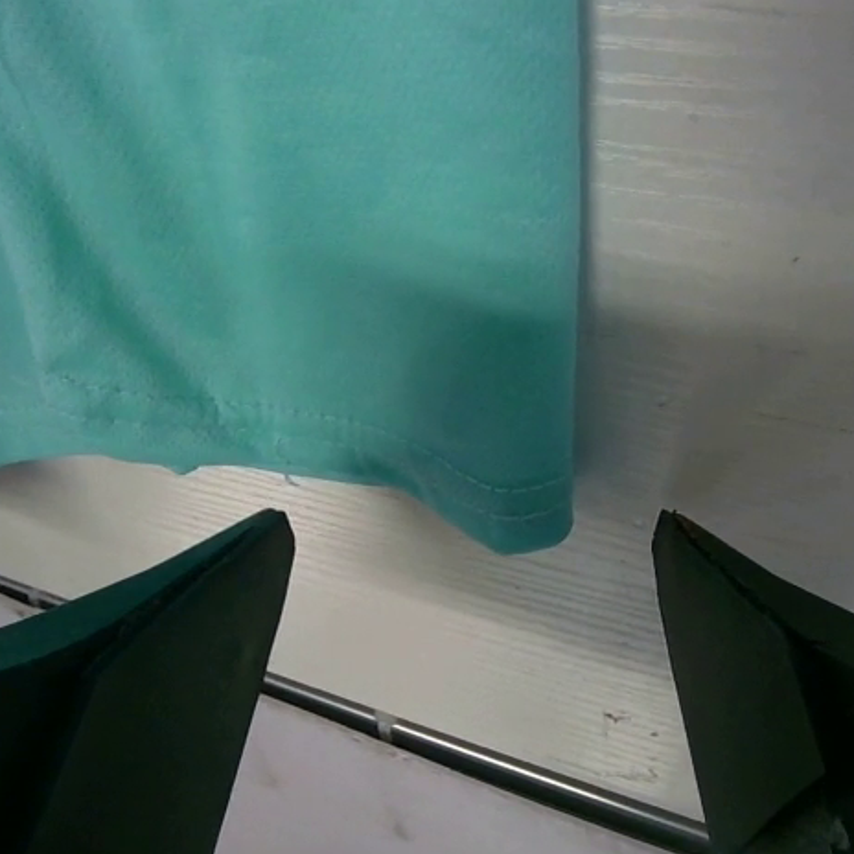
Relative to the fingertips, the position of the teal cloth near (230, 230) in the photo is higher.
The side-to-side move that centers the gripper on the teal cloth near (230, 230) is 4.8 centimetres left.
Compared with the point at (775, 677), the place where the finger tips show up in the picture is higher.
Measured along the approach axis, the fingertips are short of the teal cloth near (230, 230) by 4.1 centimetres.
